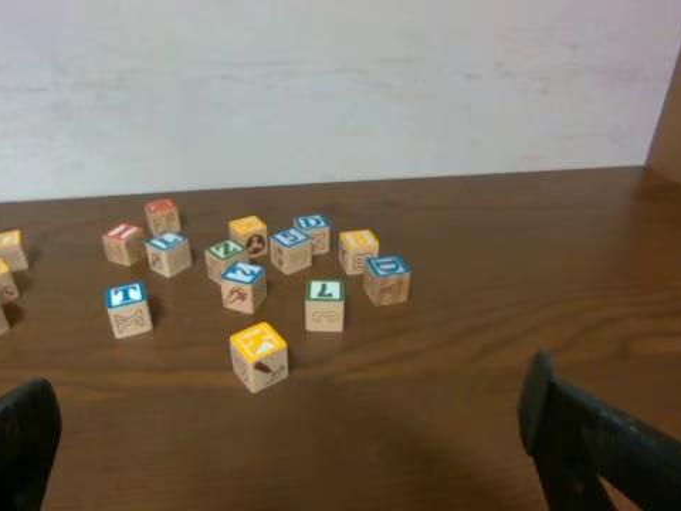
To grab the plain-faced block at x=385, y=283, should the gripper head right or left in the camera's view? -> right
Which direction, right or left in the image, do you nudge the cube at x=126, y=297 to move it farther from the plain-faced block at x=385, y=283? -> left
